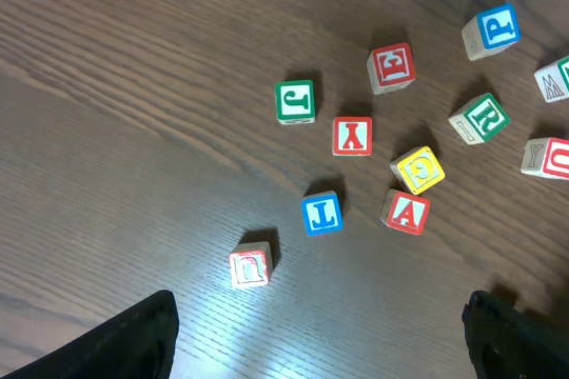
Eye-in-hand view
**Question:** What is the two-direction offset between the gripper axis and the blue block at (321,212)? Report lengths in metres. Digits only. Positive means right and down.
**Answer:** [0.003, 0.066]

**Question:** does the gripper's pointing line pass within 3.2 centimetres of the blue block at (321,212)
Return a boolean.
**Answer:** False

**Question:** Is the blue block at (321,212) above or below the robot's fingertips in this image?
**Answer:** Above

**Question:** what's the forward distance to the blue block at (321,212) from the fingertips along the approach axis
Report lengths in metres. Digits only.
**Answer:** 0.171

